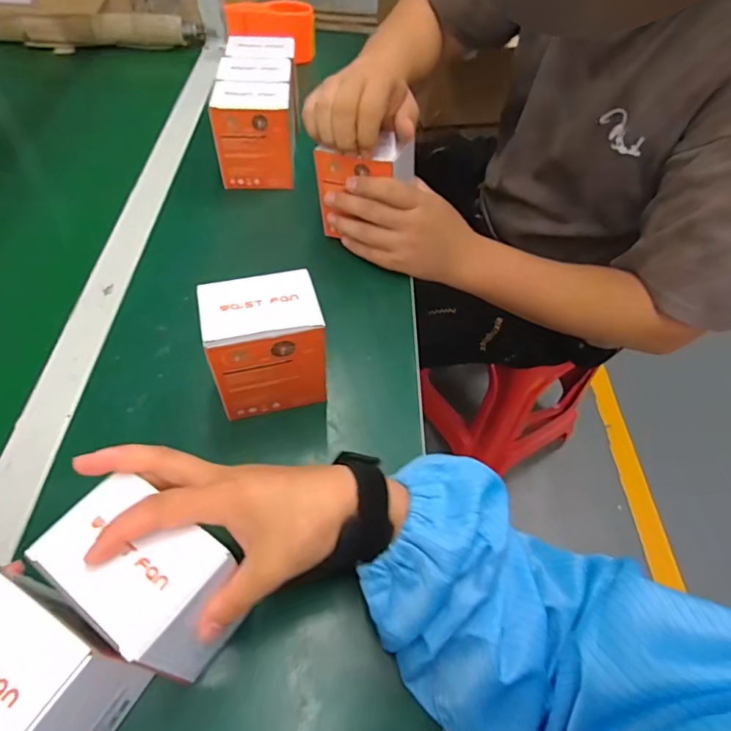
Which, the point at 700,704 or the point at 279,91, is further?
the point at 279,91

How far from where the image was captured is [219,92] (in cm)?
54.8

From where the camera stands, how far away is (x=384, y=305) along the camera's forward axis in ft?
1.675

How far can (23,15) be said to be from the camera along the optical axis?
799mm

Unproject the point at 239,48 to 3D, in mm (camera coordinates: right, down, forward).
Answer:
(-162, -410, 622)

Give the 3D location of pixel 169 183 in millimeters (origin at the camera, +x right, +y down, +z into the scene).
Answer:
(-245, -228, 603)

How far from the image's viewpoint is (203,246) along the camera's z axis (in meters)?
0.552

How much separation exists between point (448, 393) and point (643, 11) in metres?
0.909

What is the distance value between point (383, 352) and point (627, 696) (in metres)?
0.319

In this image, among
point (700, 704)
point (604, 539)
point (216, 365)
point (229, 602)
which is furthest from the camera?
point (604, 539)

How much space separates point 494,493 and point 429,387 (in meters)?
0.808

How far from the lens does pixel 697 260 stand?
45.5 cm

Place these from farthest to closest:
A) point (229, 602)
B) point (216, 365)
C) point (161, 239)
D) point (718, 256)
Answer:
point (161, 239) > point (718, 256) > point (216, 365) > point (229, 602)

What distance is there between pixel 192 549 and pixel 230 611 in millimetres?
41

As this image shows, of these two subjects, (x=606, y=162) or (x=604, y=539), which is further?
(x=604, y=539)

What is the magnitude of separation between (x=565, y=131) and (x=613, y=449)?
2.994 feet

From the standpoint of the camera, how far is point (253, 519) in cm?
26.1

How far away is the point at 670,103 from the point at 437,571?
0.468 metres

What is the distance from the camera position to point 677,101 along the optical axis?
1.445 feet

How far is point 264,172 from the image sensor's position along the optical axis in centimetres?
59.1

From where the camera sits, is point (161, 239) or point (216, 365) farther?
point (161, 239)

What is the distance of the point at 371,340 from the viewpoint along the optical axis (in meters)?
0.484

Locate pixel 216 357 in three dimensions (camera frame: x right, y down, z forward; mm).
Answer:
(-106, -6, 343)
